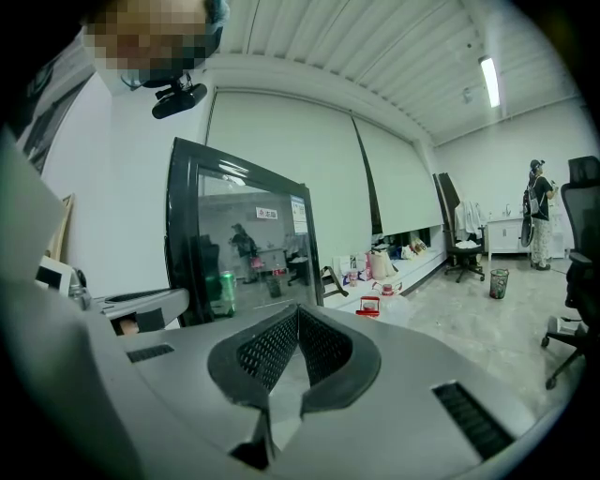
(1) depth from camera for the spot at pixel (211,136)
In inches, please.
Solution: 39.3 in
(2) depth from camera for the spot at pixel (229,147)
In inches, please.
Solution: 41.7 in
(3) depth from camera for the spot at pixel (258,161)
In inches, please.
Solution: 45.5 in
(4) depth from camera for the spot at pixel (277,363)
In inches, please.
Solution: 2.9 in
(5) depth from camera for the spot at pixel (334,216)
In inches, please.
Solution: 55.8 in
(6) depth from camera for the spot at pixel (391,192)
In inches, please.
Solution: 70.4 in
